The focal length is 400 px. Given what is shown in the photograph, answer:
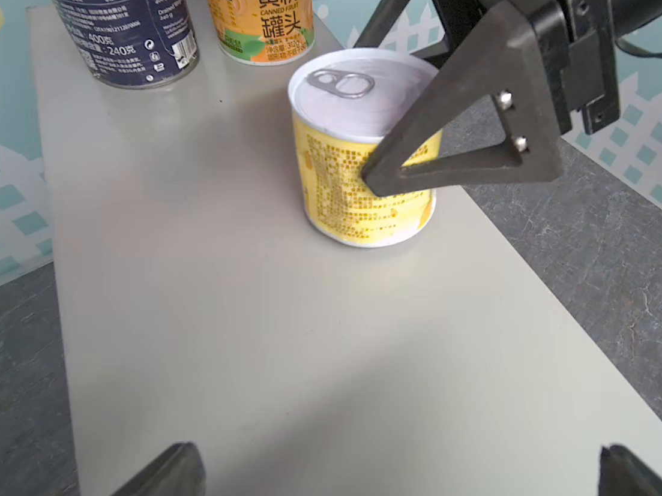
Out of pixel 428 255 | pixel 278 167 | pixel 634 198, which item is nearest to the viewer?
pixel 428 255

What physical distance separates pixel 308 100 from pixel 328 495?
0.149 m

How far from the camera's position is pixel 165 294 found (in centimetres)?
20.6

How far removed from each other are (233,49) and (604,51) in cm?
25.8

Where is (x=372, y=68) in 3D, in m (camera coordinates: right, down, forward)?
(0.021, -0.080, 0.190)

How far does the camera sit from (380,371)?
0.579 ft

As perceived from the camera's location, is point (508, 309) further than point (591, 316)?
No

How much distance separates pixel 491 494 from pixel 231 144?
0.225m

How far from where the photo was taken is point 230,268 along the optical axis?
21.2 centimetres

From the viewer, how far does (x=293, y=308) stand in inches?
7.74

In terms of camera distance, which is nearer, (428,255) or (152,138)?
(428,255)

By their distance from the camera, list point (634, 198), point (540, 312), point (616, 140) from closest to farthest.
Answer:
point (540, 312) → point (634, 198) → point (616, 140)

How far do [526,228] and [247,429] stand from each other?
0.613m

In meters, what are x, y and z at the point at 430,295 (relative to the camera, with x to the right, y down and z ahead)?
(0.050, 0.022, 0.195)

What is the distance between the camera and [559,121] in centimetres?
13.4

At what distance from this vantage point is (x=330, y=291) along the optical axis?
200 millimetres

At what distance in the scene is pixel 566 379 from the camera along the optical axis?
167 mm

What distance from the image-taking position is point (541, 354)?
0.174 m

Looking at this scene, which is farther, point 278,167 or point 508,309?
point 278,167

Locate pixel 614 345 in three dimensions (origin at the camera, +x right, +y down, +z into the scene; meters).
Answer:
(0.408, 0.132, 0.522)

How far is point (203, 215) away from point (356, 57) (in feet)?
0.370

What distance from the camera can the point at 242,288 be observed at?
205 millimetres

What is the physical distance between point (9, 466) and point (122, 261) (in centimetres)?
44.0
